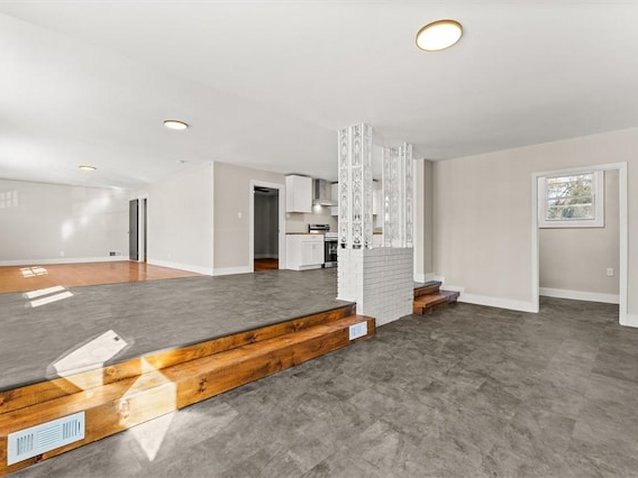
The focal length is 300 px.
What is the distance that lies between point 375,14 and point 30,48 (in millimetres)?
2511

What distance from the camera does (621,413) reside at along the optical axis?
1.81m

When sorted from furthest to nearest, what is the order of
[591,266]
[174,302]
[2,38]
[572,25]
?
1. [591,266]
2. [174,302]
3. [2,38]
4. [572,25]

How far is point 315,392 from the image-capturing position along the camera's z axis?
2101 millimetres

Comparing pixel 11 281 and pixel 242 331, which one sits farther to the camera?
pixel 11 281

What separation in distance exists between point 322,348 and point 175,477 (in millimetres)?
1570

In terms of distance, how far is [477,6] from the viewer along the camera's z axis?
5.56 ft

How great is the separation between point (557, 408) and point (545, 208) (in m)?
4.70

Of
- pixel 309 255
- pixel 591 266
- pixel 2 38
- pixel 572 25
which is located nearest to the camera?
pixel 572 25

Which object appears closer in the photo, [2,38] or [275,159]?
[2,38]

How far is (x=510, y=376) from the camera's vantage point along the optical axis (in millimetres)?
2311

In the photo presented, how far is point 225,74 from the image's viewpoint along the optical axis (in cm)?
249

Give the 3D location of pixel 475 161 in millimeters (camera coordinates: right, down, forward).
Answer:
(2552, -1267, 4836)

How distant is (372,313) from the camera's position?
141 inches

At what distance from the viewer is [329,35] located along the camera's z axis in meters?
1.98

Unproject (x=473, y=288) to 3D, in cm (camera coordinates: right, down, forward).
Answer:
(252, 81, 485)

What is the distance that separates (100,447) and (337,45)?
2748 mm

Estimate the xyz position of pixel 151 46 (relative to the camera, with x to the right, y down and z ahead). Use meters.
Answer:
(-1.16, -1.33, 2.14)

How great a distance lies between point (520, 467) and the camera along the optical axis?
1401 mm

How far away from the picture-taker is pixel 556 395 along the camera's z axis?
6.65 ft

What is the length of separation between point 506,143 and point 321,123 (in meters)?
2.66

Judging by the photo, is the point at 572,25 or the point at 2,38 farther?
the point at 2,38

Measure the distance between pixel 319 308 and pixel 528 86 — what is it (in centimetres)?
283
